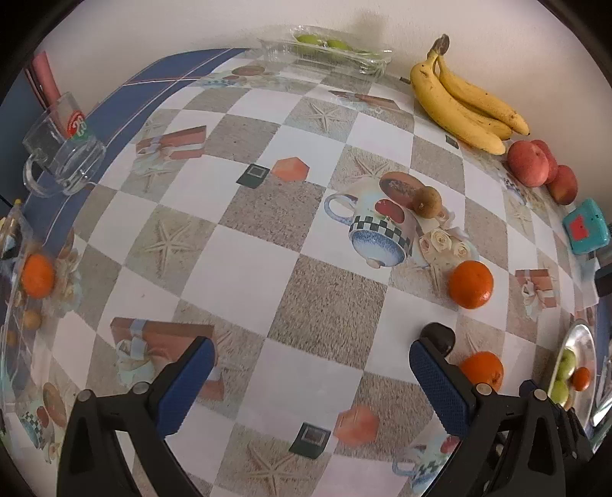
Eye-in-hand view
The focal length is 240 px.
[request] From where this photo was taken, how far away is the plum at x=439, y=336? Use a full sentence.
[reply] From the lens, the plum at x=439, y=336 is about 134 mm away.
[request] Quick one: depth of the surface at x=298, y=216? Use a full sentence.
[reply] The surface at x=298, y=216 lies at roughly 171 mm from the camera.
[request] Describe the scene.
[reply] A table with a checkered, printed cloth holds various pieces of fruit, some loose and some in containers. A clear mug stands near the left edge, and dark gripper fingers reach in from the bottom.
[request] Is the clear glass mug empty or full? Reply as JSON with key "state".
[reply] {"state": "empty"}
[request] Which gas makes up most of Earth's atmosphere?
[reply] Nitrogen
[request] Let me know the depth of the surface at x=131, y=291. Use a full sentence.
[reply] The depth of the surface at x=131, y=291 is 141 mm.
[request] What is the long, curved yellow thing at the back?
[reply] It is a bunch of bananas.
